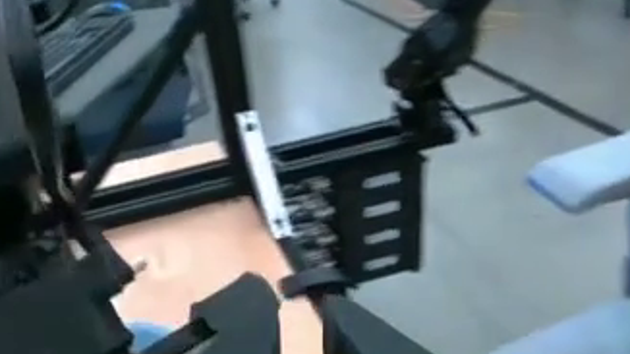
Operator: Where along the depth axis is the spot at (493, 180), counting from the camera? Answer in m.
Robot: about 2.41 metres
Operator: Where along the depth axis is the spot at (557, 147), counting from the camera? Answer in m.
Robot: about 2.60 metres
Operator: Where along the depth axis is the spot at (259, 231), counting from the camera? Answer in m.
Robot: about 0.69 metres
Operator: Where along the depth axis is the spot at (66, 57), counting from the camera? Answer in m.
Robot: about 1.03 metres
